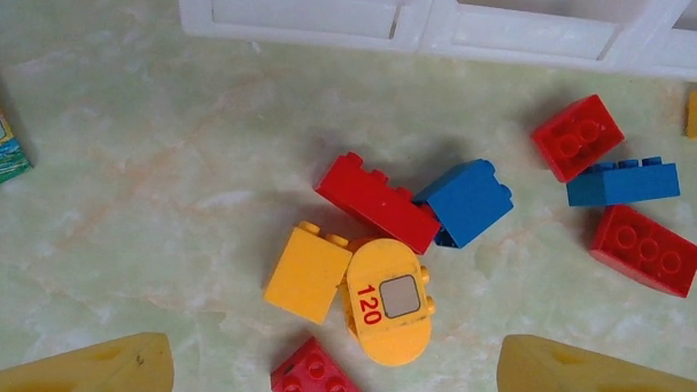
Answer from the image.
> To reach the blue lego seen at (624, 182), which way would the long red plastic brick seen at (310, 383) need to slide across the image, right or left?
right
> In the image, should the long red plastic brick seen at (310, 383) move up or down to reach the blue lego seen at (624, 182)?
up
